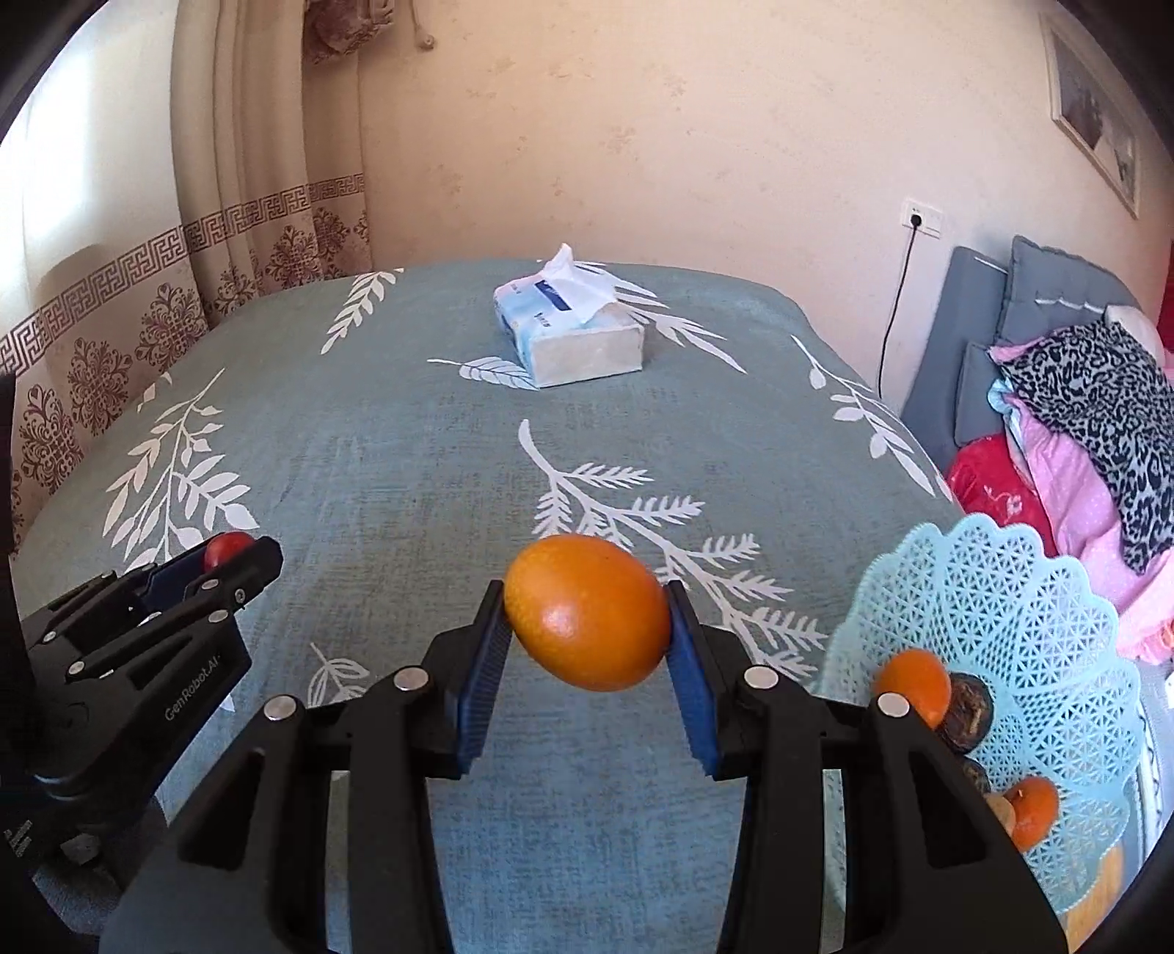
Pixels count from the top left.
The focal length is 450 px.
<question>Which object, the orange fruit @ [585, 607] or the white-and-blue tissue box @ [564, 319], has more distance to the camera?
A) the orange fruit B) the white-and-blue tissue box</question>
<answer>B</answer>
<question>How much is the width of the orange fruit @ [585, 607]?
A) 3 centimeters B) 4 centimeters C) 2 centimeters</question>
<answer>B</answer>
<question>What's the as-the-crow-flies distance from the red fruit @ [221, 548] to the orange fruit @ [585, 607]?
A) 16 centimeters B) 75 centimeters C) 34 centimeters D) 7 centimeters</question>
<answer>A</answer>
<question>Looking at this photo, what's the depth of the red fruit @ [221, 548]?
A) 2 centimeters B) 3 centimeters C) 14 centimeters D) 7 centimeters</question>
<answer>C</answer>
